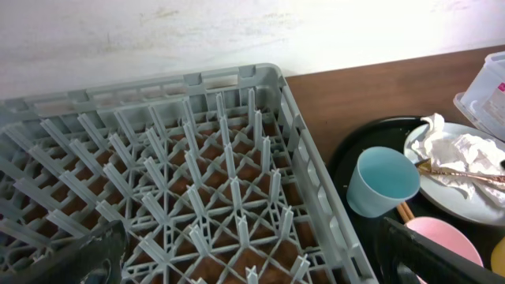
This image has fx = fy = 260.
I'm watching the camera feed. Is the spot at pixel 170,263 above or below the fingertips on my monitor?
below
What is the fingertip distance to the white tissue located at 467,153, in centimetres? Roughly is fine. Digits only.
44
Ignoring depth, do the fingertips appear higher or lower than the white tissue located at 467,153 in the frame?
lower
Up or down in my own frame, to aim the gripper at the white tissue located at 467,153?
down
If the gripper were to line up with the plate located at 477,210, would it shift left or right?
right
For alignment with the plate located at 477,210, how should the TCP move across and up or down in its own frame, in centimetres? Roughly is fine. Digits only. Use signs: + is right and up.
(33, -18)
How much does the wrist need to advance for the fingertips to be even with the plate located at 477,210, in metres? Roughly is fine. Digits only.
0.22
